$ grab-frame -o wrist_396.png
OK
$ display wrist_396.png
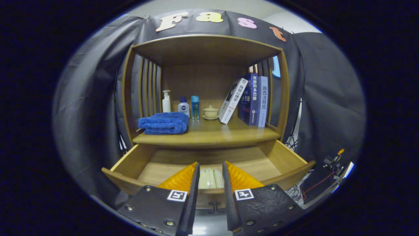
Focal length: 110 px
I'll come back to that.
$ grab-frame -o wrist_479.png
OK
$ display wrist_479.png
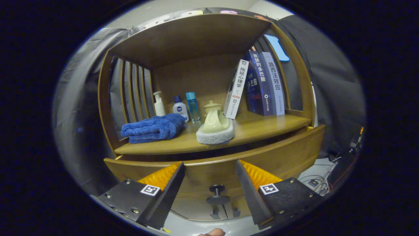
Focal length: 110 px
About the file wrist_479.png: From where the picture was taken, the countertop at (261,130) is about 21 cm away.
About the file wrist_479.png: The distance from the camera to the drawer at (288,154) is 15 cm.
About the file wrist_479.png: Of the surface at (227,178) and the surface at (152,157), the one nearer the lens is the surface at (227,178).
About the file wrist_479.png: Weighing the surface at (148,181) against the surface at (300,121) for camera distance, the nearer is the surface at (148,181).
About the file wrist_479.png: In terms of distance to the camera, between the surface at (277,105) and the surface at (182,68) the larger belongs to the surface at (182,68).
